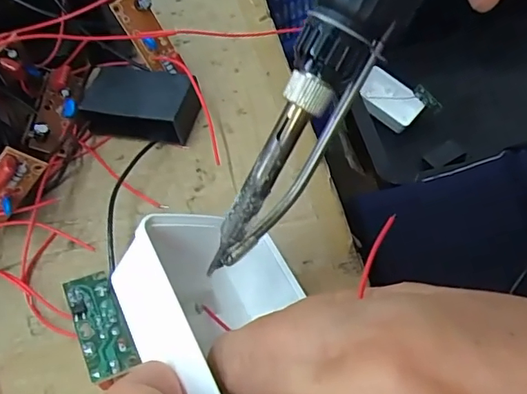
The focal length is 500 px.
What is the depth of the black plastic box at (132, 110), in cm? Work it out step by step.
Endpoints: (81, 96), (199, 111)
Actual size: about 5.5 cm
Apparent size = sqrt((199 - 81)^2 + (111 - 96)^2) = 119 px
Distance from the camera = focal length * actual size / apparent size = 500 * 5.5 / 119 = 23.1 cm
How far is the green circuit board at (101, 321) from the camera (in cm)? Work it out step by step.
Endpoints: (84, 276), (117, 376)
Actual size: about 3.7 cm
Apparent size = sqrt((117 - 84)^2 + (376 - 276)^2) = 105 px
Distance from the camera = focal length * actual size / apparent size = 500 * 3.7 / 105 = 17.6 cm
